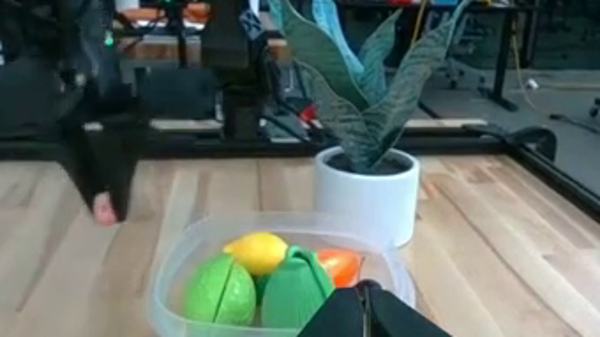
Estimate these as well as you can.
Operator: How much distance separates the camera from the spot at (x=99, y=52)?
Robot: 41.2 cm, roughly.
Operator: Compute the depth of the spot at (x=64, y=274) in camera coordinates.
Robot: That's 47.3 cm.
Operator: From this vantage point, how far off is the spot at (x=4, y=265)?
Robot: 48.4 cm from the camera.
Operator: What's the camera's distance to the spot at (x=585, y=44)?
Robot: The spot at (x=585, y=44) sits about 468.1 cm away.
